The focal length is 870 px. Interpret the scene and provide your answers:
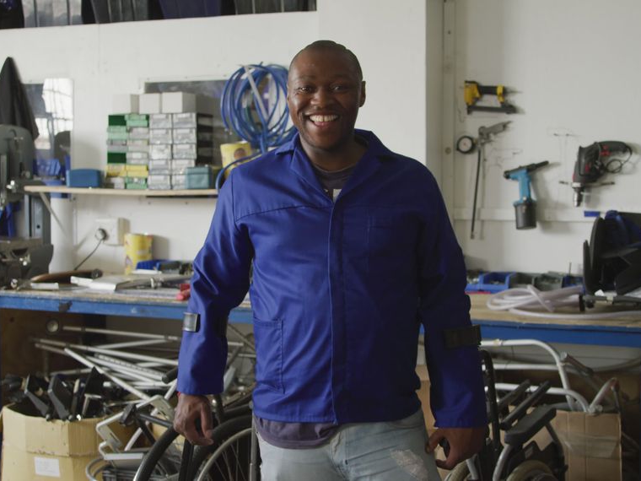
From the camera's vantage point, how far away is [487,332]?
3.06 metres

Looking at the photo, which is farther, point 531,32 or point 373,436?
point 531,32

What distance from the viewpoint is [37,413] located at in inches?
150

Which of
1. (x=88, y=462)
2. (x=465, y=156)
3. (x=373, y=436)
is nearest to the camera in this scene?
(x=373, y=436)

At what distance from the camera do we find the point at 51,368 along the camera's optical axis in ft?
14.2

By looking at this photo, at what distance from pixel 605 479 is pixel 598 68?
186cm

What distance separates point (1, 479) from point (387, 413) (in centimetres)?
257

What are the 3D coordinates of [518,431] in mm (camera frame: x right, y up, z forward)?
(558, -539, 2452)

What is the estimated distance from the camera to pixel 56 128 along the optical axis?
4750 mm

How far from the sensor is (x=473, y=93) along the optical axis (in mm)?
4029

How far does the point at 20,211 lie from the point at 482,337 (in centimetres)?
279

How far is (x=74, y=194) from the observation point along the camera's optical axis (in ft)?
15.5

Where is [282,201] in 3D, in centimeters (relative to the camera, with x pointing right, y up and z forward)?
(-8, 8, 179)

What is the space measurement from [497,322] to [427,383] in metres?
0.38

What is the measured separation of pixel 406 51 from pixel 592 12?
0.85m

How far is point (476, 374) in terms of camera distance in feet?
5.86

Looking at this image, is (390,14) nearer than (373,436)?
No

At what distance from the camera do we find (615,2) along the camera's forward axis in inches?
150

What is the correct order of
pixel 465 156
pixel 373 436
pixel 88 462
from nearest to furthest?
pixel 373 436
pixel 88 462
pixel 465 156

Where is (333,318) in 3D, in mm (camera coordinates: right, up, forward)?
(26, -153, 1713)

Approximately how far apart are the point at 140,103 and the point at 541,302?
91.9 inches

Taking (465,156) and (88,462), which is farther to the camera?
(465,156)

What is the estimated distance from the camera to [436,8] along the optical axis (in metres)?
4.02
